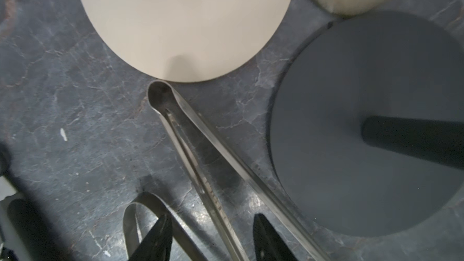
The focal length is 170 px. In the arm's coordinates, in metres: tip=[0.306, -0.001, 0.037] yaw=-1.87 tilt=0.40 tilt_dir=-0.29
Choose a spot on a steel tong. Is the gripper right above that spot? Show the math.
Steel tong: at (212, 195)
Going straight down, the gripper lands at: (213, 196)
Gap right in the image: about 0.000 m
Gap up in the image: about 0.001 m
Image right, in the arm's axes = (cos(yaw), sin(yaw)) = (cos(-1.87), sin(-1.87)) = (-0.295, -0.956)
Image up, in the arm's axes = (-sin(yaw), cos(yaw)) = (0.956, -0.295)
Move = gap right * image right + gap up * image up = 0.000 * (-0.295, -0.956) + 0.001 * (0.956, -0.295) = (0.001, 0.000) m
New position = tip + move = (0.306, -0.001) + (0.001, 0.000) = (0.307, -0.001) m
Length of the move = sqrt(0.001^2 + 0.000^2) = 0.001 m
Lined up (within 0.02 m)? 0.001 < 0.02, so yes
